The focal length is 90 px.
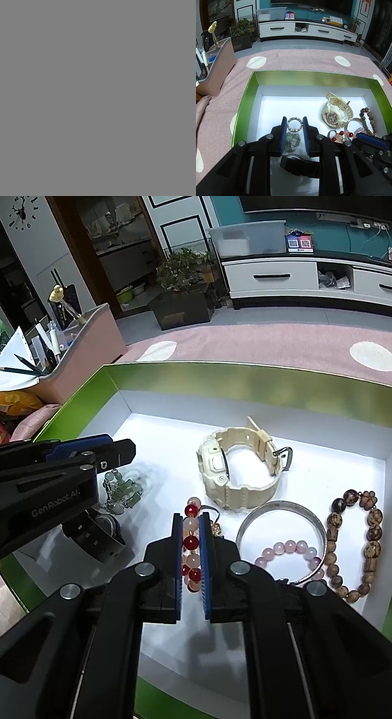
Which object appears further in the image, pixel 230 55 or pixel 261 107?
pixel 230 55

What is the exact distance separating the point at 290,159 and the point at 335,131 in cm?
10.6

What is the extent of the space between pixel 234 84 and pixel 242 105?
154mm

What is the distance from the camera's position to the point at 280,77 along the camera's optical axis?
0.152m

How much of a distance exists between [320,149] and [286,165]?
56 millimetres

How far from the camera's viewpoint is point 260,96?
18.1cm

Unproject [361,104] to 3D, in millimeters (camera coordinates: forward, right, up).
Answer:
(197, 178, -19)

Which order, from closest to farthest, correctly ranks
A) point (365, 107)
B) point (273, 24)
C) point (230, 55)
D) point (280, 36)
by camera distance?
1. point (365, 107)
2. point (230, 55)
3. point (273, 24)
4. point (280, 36)

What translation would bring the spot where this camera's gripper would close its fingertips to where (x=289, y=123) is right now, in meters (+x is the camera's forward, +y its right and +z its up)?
(0.034, -0.008, -0.016)

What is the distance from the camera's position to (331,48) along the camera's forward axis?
4.506 feet

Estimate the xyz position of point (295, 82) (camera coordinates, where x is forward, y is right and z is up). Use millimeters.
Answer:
(164, 2, 28)

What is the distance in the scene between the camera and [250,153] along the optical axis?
0.212 feet

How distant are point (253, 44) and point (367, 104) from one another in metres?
1.754

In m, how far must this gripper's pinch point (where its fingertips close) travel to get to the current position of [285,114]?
0.049

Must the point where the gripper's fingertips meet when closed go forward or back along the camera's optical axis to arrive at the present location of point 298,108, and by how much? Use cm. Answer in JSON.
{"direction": "forward", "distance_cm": 5.5}

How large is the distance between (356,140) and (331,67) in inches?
9.64

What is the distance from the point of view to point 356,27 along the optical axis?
1311mm

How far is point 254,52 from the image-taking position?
3.769 feet

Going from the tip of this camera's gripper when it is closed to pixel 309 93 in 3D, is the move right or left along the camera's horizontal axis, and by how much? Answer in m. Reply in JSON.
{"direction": "right", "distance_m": 0.033}

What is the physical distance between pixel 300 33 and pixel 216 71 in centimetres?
159.4

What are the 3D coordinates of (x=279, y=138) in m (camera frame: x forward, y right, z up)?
(0.082, -0.014, -0.038)

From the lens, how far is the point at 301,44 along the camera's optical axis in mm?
1340

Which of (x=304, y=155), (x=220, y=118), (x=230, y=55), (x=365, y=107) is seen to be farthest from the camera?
(x=230, y=55)

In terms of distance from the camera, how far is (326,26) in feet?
3.998

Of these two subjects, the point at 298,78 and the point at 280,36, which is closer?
the point at 298,78

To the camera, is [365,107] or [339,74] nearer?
[339,74]

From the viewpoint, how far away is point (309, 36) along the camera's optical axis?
4.653 feet
